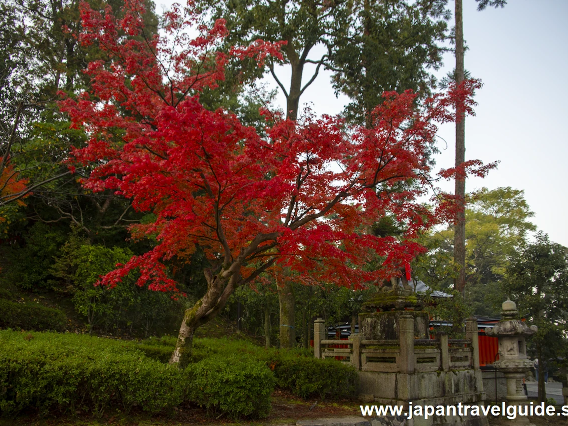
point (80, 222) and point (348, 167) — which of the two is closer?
point (348, 167)

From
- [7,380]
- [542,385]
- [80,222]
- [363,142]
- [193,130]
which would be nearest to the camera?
[7,380]

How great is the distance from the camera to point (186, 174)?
25.9 feet

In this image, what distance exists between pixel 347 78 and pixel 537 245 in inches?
375

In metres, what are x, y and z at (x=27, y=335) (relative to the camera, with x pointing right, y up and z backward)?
(-5.02, -2.39, -8.52)

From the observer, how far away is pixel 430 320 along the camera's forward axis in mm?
15834

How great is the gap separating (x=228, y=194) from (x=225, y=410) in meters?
3.66

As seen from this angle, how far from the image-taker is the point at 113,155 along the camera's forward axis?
807 cm

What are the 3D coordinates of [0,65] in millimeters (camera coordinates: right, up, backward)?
(-11409, 5928, -17532)

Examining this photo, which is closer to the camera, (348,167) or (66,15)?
(348,167)

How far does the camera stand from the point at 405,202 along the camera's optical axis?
952 cm

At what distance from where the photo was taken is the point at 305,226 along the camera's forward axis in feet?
30.7

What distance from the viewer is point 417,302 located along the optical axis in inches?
428

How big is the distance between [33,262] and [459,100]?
55.0 feet

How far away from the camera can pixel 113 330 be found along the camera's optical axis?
53.9ft

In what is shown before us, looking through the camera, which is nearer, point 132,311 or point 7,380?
point 7,380

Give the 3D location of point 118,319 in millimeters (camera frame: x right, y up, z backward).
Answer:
(-6059, -3888, -15881)

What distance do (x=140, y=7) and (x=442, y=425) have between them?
10954mm

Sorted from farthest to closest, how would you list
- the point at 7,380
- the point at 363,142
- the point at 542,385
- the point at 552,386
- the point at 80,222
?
the point at 552,386 > the point at 80,222 > the point at 542,385 > the point at 363,142 > the point at 7,380

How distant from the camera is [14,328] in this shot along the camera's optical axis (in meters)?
12.0

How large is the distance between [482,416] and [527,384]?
1625cm

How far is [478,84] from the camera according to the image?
27.1ft

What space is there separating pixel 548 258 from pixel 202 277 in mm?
15620
